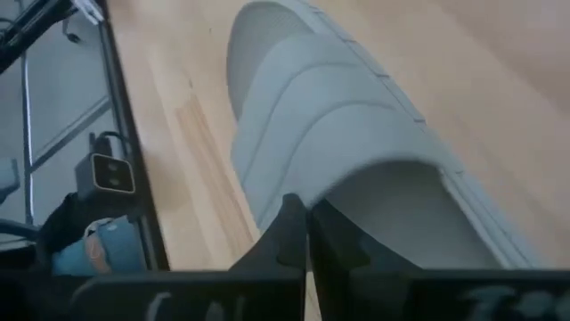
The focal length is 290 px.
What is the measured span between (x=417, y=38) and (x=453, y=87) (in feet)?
0.176

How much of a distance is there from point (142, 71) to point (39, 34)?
34.1 centimetres

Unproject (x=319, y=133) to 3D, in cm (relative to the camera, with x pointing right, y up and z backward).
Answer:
(1.3, 1.0, -10.2)

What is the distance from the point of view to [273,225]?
0.245ft

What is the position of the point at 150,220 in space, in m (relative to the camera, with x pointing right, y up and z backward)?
(-0.139, -0.063, -0.303)

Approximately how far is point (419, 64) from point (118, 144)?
0.340 m

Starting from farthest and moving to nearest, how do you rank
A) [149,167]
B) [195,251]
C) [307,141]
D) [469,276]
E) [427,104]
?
[149,167] > [195,251] > [427,104] > [307,141] > [469,276]

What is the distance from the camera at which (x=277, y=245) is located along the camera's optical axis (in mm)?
64

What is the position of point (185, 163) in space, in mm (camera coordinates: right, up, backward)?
(-103, -3, -308)

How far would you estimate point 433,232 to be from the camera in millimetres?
113

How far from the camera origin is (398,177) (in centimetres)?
11.4

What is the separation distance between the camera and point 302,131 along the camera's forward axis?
4.21 inches

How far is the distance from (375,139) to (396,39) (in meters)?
0.187

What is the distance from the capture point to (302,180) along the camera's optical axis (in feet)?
0.328

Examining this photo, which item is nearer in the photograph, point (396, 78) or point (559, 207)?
point (559, 207)

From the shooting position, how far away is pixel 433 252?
0.370 feet

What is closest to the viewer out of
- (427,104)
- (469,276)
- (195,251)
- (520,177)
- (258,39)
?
(469,276)

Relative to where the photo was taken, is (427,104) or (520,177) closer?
(520,177)

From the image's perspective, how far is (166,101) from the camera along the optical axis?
1.145ft

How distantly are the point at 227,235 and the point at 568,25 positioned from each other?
0.296 meters

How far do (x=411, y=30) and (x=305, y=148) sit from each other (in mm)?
196

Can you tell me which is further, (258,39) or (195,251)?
(195,251)

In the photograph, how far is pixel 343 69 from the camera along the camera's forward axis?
11.8 cm
